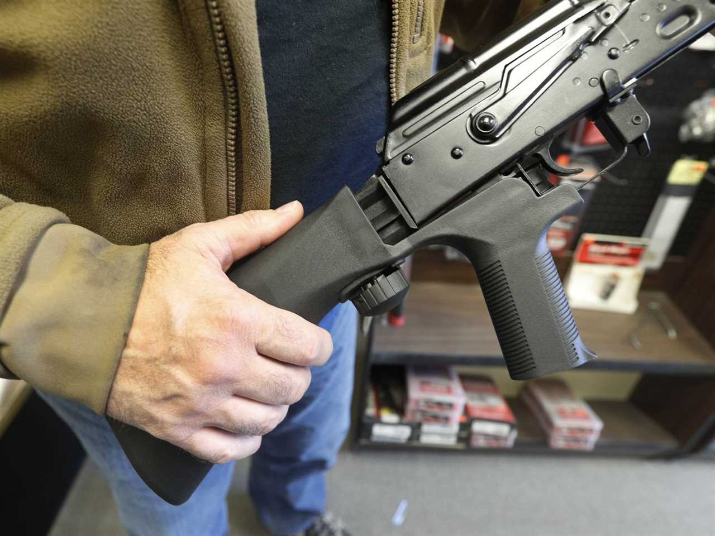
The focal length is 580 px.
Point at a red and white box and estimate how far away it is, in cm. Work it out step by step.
Position in the image: (606, 273)
Opposite edges: (579, 308), (634, 237)
Size in pixels = √((634 − 579)² + (308 − 237)²) = 90 px
Physical size ≈ 16.0 cm
Depth = focal length × physical size / size in pixels = 580 × 16.0 / 90 = 103.1 cm
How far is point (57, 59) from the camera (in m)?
0.416
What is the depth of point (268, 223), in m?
0.498
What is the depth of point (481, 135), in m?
0.508
